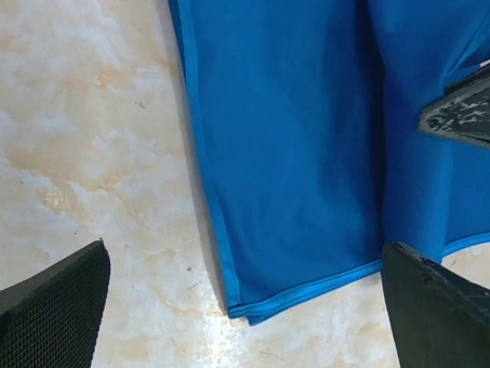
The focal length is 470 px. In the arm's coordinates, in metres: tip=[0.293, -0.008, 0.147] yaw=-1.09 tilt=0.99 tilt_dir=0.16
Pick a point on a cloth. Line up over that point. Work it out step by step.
Cloth: at (331, 23)
Going straight down, the gripper lands at: (145, 237)
Offset right in the image: about 0.124 m
Offset up in the image: about 0.145 m
Image right, in the arm's axes = (cos(yaw), sin(yaw)) = (cos(-1.09), sin(-1.09)) = (0.462, -0.887)
Image up, in the arm's axes = (-sin(yaw), cos(yaw)) = (0.887, 0.462)
Move = offset right * image right + offset up * image up = 0.124 * (0.462, -0.887) + 0.145 * (0.887, 0.462) = (0.186, -0.043) m
Target = tip + move = (0.293, -0.008) + (0.186, -0.043) = (0.479, -0.051) m
Distance to move = sqrt(0.186^2 + (-0.043)^2) = 0.191 m
Lined up before moving (within 0.02 m)? 0.191 >= 0.02, so no
